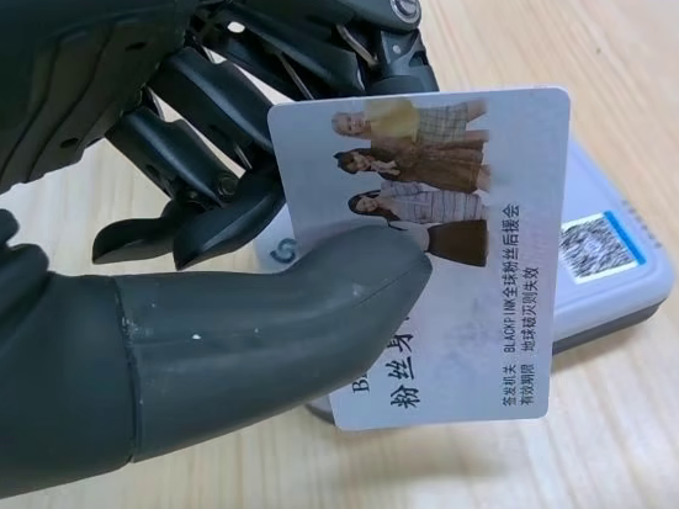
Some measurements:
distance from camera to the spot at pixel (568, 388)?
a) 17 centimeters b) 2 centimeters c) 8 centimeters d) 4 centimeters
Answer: a
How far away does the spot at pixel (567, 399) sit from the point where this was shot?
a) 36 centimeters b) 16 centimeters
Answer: b
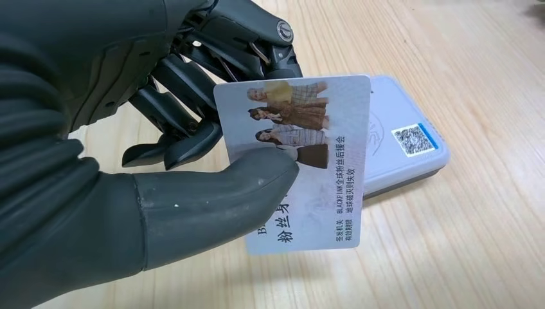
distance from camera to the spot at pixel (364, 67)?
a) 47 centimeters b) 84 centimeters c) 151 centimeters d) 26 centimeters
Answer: d
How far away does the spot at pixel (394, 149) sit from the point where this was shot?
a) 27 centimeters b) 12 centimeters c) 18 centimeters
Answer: c
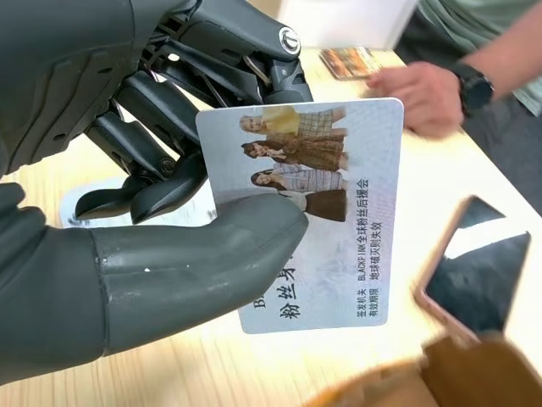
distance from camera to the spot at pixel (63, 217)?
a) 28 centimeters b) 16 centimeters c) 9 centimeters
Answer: a
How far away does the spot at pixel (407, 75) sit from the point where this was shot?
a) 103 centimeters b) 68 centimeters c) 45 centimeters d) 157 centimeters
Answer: c
